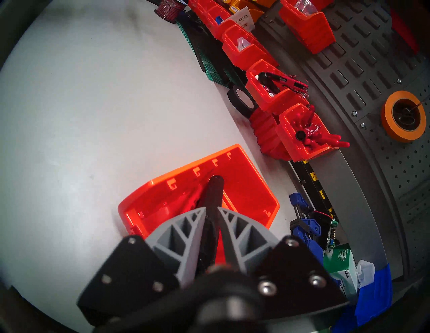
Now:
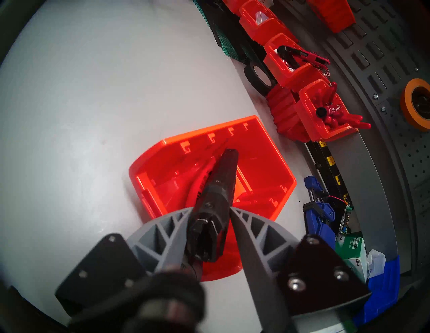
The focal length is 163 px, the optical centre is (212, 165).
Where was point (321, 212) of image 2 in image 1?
[307, 228]
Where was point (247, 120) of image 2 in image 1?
[230, 150]
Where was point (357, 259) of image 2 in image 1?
[346, 271]
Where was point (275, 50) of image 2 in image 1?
[256, 77]
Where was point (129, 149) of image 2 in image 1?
[117, 182]
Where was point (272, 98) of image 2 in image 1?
[255, 120]
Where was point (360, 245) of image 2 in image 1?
[348, 257]
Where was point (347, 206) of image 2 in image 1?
[333, 220]
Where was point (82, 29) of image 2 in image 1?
[68, 57]
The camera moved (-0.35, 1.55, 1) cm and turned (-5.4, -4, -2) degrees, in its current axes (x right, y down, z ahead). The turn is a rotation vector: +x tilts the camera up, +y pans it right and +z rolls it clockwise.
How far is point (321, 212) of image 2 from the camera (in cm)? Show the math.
Same point in image 1: (307, 228)
Lens distortion: too large to triangulate
Estimated depth ≈ 32.3 cm
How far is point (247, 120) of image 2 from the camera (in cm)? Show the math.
Same point in image 1: (230, 150)
Lens distortion: small
Corrected for the turn = (230, 150) rotated by (5.4, 4, 2) degrees = (243, 135)
Parallax in y = 135 − 120 = 15 px
Pixels from centre = 135 − 165 = -30 px
Depth = (focal length × move down − pixels from centre × move ahead) / parallax = (163 × 1.55 − (-30) × 1) / 15 = (252.65 − (-30)) / 15 = 282.65 / 15 = 18.8 cm
